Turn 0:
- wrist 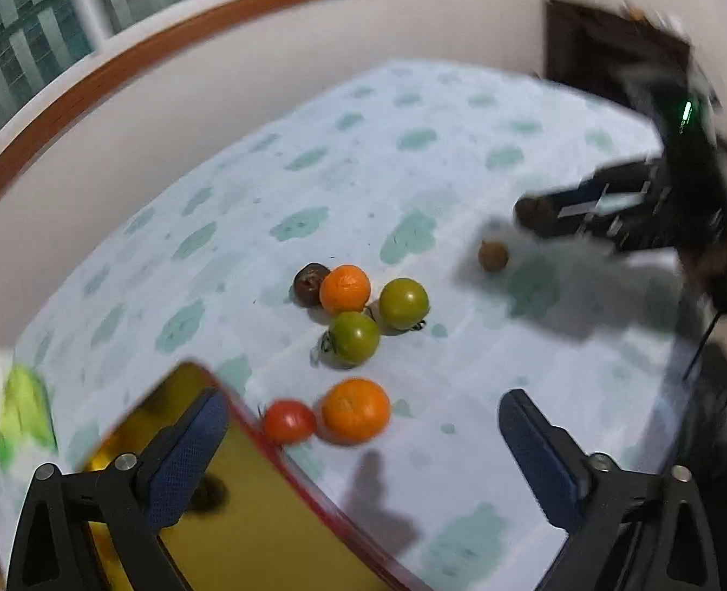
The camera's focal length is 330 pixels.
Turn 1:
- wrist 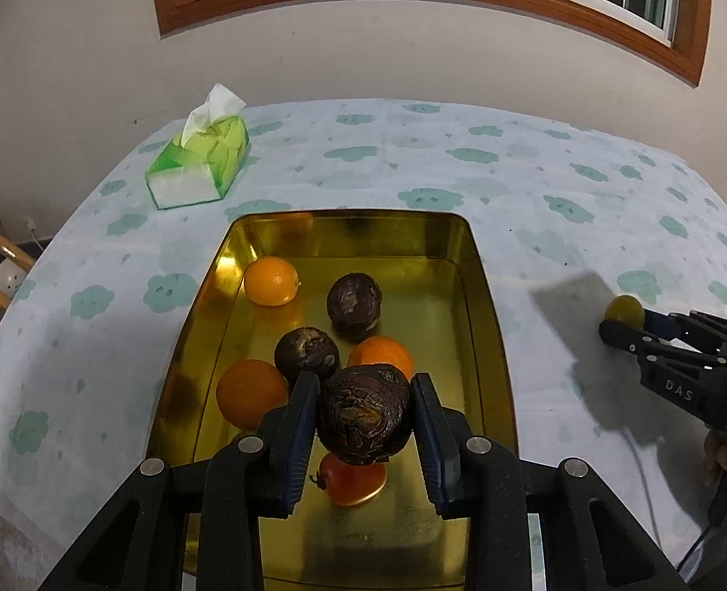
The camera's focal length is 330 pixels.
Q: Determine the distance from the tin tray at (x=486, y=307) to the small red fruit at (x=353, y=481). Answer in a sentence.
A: The Euclidean distance from the tin tray at (x=486, y=307) to the small red fruit at (x=353, y=481) measures 12.1 centimetres.
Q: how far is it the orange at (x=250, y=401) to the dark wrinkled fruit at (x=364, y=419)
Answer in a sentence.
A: A string stretched from the orange at (x=250, y=401) to the dark wrinkled fruit at (x=364, y=419) would measure 9.1 centimetres.
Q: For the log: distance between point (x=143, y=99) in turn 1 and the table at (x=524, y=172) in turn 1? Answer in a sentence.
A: The vector from point (x=143, y=99) in turn 1 to the table at (x=524, y=172) in turn 1 has a length of 101.0 centimetres.
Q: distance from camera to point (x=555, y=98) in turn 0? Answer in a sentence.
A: The z-distance from the camera to point (x=555, y=98) in turn 0 is 46.1 centimetres.
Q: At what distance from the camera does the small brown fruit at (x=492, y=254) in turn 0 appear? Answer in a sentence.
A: The camera sees the small brown fruit at (x=492, y=254) in turn 0 at a depth of 25.0 centimetres.
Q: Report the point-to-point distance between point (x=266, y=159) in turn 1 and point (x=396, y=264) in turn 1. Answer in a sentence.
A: A string stretched from point (x=266, y=159) in turn 1 to point (x=396, y=264) in turn 1 would measure 25.4 centimetres.
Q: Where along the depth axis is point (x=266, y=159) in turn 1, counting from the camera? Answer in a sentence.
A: From where the picture was taken, point (x=266, y=159) in turn 1 is about 39.8 centimetres away.
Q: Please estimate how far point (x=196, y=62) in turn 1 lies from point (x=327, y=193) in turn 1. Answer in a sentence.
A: The distance of point (x=196, y=62) in turn 1 from point (x=327, y=193) in turn 1 is about 71.2 centimetres.
